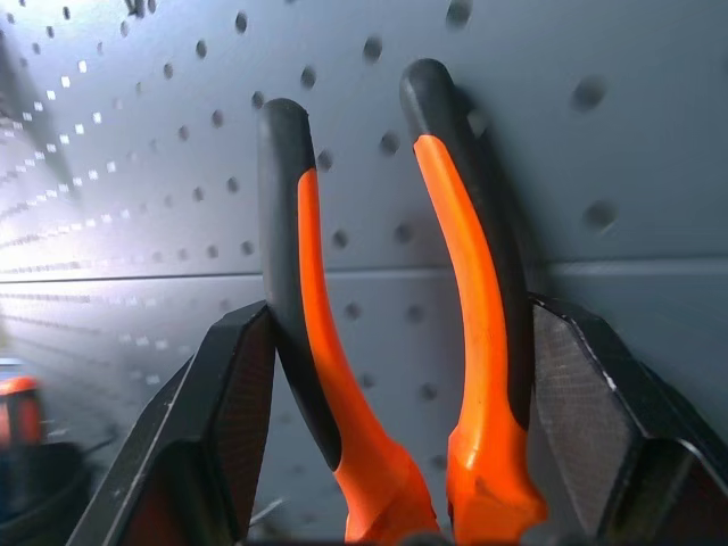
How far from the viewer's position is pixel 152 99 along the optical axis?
0.190 m

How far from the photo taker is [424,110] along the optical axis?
9.2 centimetres

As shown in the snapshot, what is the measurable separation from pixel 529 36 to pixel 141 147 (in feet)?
0.576

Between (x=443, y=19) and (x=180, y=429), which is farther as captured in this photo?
(x=443, y=19)

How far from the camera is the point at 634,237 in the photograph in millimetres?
95

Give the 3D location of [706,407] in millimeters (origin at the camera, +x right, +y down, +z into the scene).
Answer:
(73, 28, 92)

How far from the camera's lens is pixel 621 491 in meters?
0.063

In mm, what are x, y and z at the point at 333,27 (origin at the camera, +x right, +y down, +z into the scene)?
(-7, -70, 127)

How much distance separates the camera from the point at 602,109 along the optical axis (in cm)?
9.2

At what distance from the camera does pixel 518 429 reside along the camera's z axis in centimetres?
8.2

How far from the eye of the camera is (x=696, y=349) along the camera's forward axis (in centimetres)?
9.2

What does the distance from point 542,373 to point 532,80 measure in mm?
64

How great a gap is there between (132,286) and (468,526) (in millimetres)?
227

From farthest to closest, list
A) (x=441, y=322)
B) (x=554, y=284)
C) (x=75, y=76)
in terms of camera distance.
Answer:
(x=75, y=76) → (x=441, y=322) → (x=554, y=284)

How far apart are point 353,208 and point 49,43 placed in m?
0.214

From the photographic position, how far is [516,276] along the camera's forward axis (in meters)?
0.087

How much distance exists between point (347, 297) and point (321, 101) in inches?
2.45

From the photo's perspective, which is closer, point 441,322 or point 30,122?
point 441,322

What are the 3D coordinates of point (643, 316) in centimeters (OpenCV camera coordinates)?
(6.2, 1.0, 9.6)

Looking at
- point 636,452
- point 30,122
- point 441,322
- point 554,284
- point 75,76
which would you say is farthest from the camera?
point 30,122

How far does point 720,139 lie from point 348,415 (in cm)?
8.6

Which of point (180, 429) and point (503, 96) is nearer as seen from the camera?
point (180, 429)

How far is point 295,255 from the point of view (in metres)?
0.086
